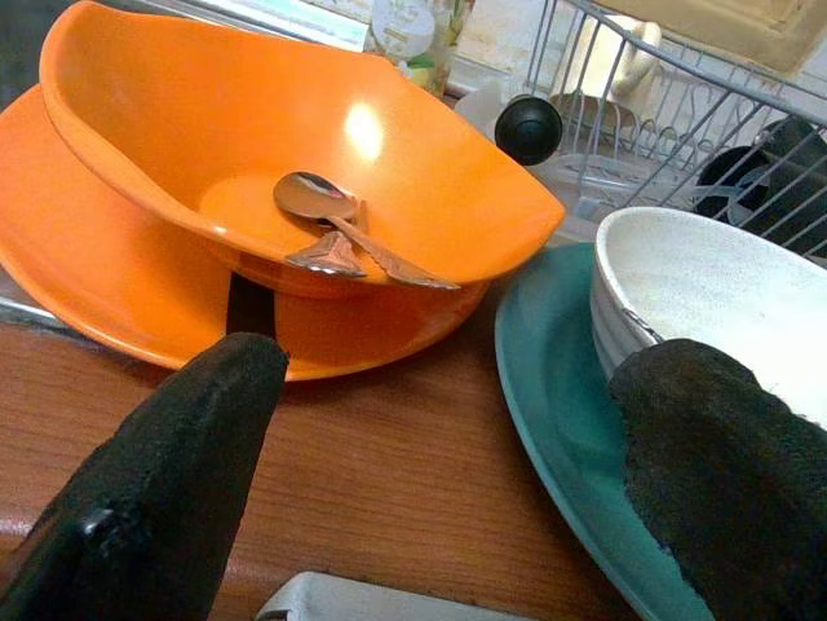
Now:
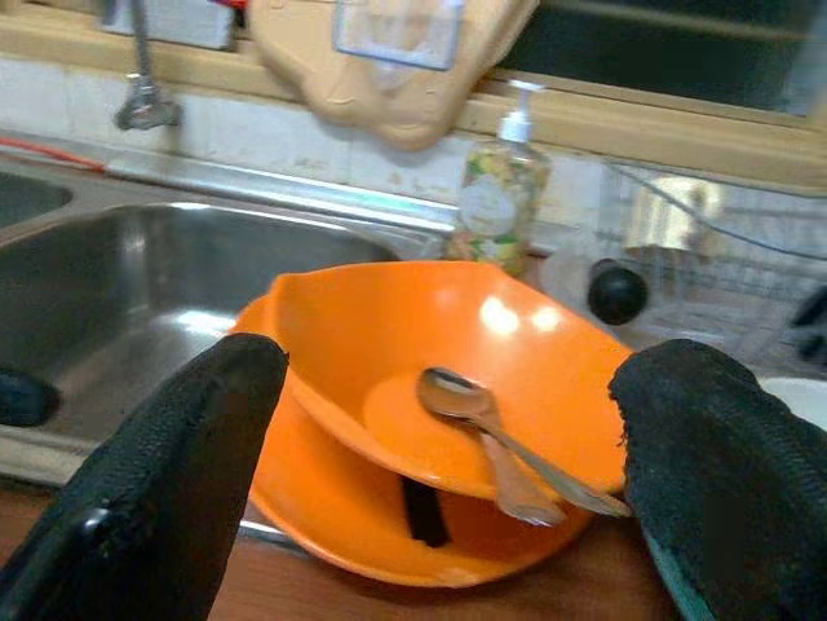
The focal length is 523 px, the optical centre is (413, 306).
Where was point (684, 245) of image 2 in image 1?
[610, 94]
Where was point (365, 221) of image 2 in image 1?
[263, 28]
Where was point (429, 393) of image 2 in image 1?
[288, 195]
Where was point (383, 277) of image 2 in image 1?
[244, 50]
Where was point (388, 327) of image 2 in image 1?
[246, 114]
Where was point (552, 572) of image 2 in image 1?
[391, 384]
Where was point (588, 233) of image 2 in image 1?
[517, 80]
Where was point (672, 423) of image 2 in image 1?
on the gripper
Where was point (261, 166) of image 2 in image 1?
out of view
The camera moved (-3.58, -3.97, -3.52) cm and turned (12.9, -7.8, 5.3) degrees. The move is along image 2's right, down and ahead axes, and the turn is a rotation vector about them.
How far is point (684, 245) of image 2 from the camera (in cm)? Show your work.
In image 1: (610, 94)
Lens distortion: small
Corrected for the turn = (610, 94) rotated by (-12.9, 7.8, -5.3) degrees = (664, 194)
Disparity in y = 194 - 245 = -51 px
Pixels from centre = 194 - 306 = -112 px
Depth = (focal length * move down - pixels from centre * move ahead) / disparity = (523 * (-3.97) - (-112) * (-3.52)) / (-51) = (-2076.31 - 394.24) / (-51) = -2470.55 / (-51) = 48.4 cm
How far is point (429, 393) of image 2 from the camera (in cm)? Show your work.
In image 1: (288, 195)
Lens distortion: small
Corrected for the turn = (288, 195) rotated by (-12.9, 7.8, -5.3) degrees = (359, 324)
Disparity in x = 359 - 429 = -70 px
Pixels from centre = 359 - 413 = -54 px
Depth = (focal length * move right - pixels from centre * move ahead) / disparity = (523 * (-3.58) - (-54) * (-3.52)) / (-70) = (-1872.34 - 190.08) / (-70) = -2062.42 / (-70) = 29.5 cm
